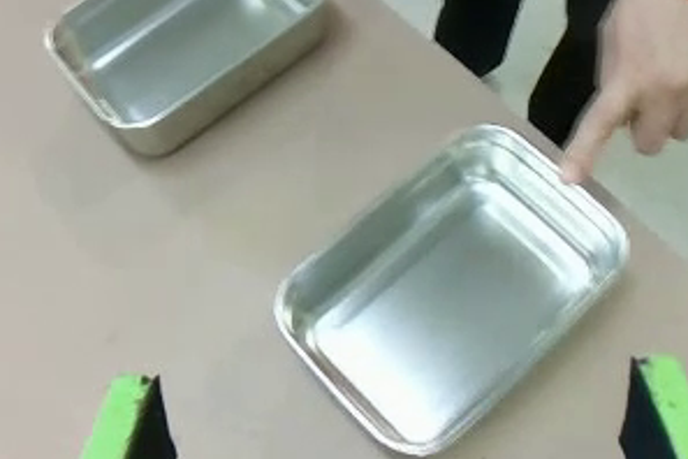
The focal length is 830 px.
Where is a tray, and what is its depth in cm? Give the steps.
Location: (469, 272)
Opposite edges: (333, 394), (561, 183)
Size in the image = sqrt((561 - 333)^2 + (394 - 183)^2) = 311 px
Actual size ≈ 18.5 cm
Distance from the camera = focal length * actual size / size in the image = 830 * 18.5 / 311 = 49.4 cm
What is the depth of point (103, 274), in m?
0.52
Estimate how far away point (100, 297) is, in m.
0.52
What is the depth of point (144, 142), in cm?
53.5
